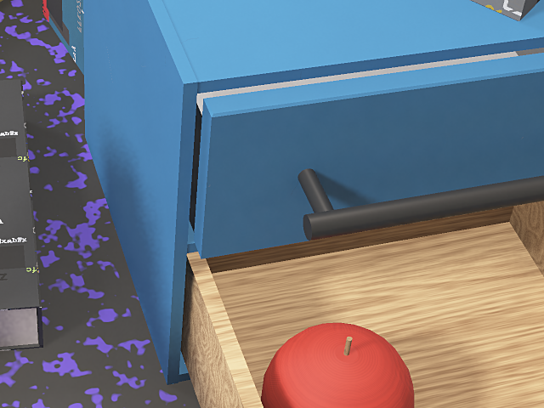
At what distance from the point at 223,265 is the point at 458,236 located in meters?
0.136

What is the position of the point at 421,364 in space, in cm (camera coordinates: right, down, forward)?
(7.5, 8.1, 66.2)

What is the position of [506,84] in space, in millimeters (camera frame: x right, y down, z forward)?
(100, -51, 559)

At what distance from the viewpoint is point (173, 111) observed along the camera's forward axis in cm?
54.2

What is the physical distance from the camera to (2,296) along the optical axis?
2.099 ft

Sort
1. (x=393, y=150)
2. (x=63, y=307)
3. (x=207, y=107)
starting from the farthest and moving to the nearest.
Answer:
(x=63, y=307) → (x=393, y=150) → (x=207, y=107)

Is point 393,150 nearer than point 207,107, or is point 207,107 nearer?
point 207,107

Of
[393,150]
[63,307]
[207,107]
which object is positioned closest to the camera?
[207,107]

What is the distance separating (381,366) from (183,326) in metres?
0.113

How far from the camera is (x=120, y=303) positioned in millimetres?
684

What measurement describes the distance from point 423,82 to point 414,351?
6.89 inches

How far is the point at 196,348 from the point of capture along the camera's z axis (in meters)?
0.621

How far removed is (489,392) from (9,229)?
0.257 metres

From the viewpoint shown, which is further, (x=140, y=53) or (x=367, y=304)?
(x=367, y=304)

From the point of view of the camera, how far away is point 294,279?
0.696 meters

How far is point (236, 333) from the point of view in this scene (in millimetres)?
665

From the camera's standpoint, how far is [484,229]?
737 mm

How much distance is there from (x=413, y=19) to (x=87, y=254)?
0.240 metres

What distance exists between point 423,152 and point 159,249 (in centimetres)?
13.4

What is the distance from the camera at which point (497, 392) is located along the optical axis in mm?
653

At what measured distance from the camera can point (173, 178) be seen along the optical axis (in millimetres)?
561

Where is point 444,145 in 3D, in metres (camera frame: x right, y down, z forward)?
(0.076, -0.025, 0.574)
